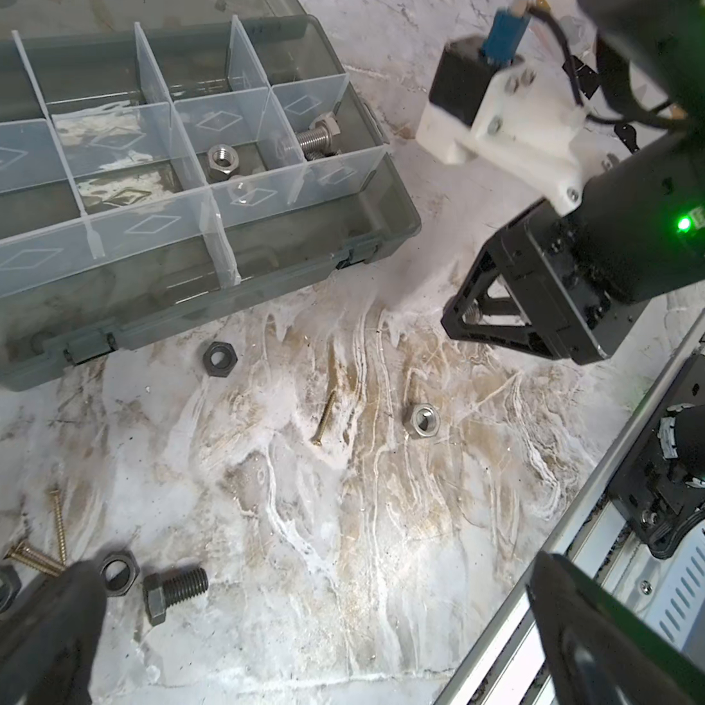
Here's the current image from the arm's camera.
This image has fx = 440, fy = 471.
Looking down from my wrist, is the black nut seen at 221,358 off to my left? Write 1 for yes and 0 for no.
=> 1
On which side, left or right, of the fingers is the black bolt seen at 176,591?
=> Left, I think.
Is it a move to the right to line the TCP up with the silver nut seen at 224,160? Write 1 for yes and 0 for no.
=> 0
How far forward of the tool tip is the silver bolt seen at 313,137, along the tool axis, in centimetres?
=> 31.4 centimetres in the pointing direction.
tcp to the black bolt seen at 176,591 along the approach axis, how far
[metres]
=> The black bolt seen at 176,591 is 0.101 metres ahead.
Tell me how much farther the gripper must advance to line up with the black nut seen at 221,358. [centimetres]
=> About 20.6 centimetres, forward only.
